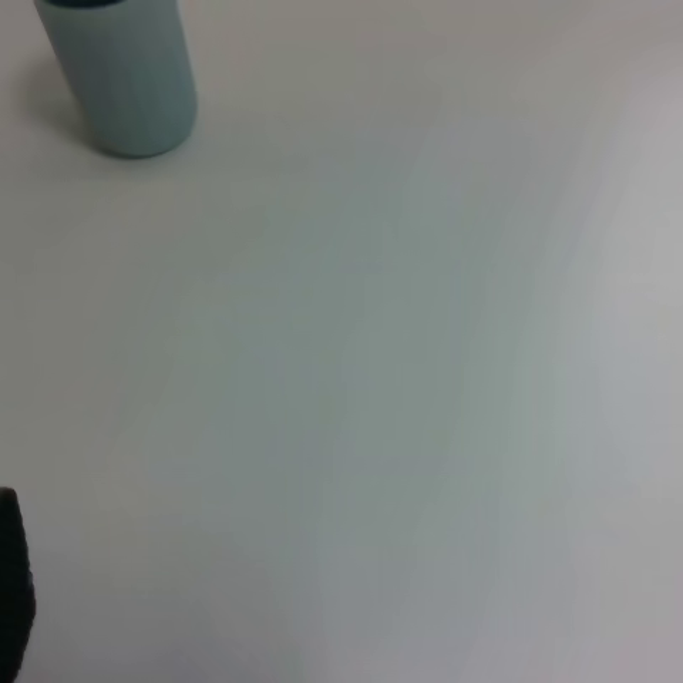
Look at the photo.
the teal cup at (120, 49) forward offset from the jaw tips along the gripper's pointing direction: 34.3 cm
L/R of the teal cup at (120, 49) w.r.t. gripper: left
